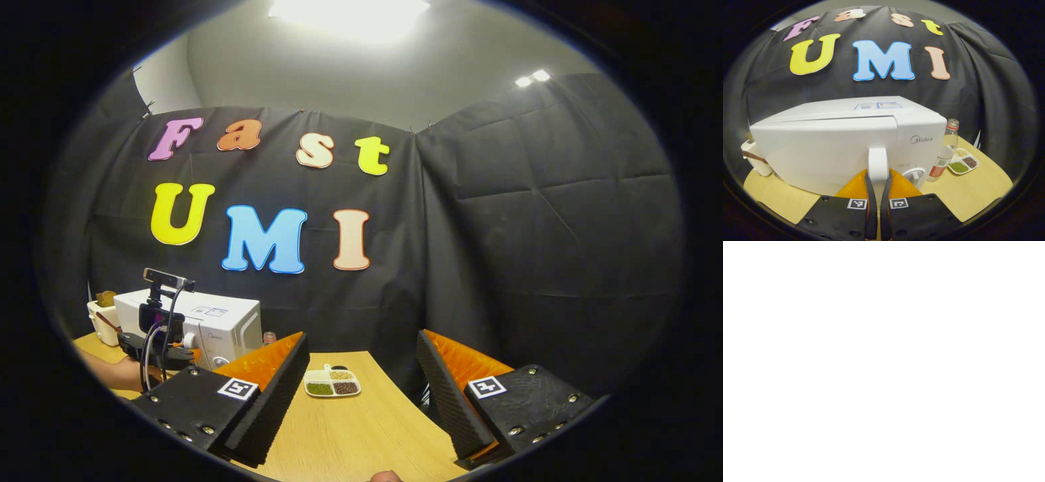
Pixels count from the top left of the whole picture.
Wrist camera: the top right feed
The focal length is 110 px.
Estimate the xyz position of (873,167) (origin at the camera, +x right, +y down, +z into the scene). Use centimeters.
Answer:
(-1.2, 6.3, 11.3)

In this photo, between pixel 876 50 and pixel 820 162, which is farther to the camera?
pixel 876 50

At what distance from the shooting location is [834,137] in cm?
12.3

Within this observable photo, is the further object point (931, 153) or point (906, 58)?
point (906, 58)

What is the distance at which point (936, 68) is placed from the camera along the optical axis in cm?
58.9

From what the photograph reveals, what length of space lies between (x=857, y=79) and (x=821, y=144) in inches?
20.77

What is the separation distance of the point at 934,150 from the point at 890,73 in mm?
561

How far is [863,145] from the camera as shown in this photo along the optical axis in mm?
132

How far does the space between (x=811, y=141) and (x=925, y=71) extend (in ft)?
2.337

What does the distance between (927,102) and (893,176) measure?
2.003 feet

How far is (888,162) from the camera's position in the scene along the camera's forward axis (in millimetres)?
148

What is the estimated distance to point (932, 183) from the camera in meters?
0.278

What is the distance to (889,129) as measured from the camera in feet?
0.417

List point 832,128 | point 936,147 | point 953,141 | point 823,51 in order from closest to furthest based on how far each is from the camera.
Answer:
point 832,128
point 936,147
point 953,141
point 823,51

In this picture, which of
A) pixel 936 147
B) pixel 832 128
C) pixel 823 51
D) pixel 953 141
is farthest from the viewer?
pixel 823 51

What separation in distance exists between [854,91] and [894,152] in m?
0.521

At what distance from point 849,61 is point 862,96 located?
25.9 centimetres

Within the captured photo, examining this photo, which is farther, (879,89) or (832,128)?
(879,89)

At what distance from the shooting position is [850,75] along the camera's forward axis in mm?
535

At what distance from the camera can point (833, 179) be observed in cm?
15.3

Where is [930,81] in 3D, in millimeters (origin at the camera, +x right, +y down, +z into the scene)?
(296, -281, 601)

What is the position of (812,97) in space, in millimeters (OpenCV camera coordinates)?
(-415, -158, 510)

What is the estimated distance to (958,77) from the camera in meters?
0.612
